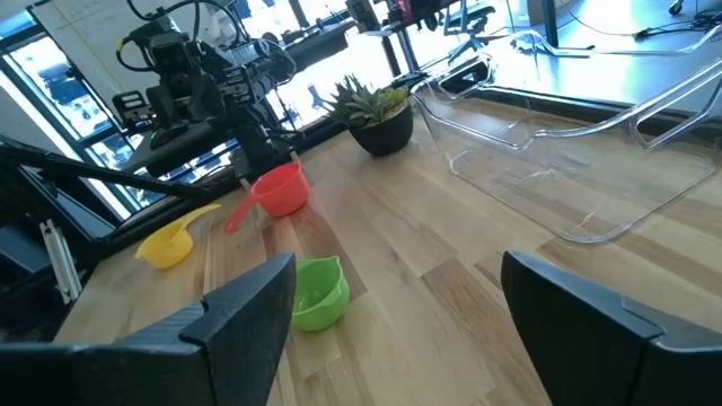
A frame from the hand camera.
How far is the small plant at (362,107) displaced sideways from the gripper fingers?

Left: 0.7 inches

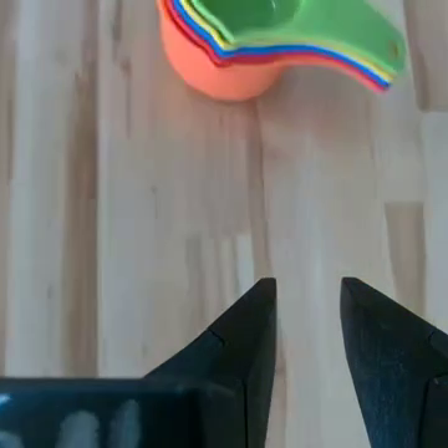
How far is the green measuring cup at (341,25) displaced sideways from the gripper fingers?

Right: 1.0 inches

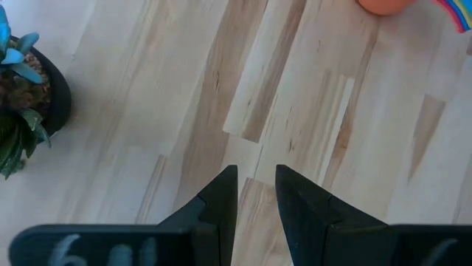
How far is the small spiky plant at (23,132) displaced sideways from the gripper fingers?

Left: 6.7 inches

